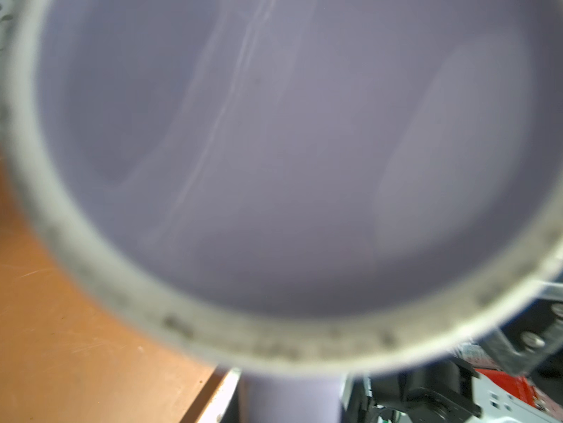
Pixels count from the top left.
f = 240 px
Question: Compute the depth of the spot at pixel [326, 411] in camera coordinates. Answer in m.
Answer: About 0.062m

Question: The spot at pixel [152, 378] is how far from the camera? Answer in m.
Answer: About 0.212m

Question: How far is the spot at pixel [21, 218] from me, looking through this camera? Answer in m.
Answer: About 0.184m

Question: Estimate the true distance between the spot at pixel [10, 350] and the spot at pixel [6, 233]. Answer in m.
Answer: About 0.077m

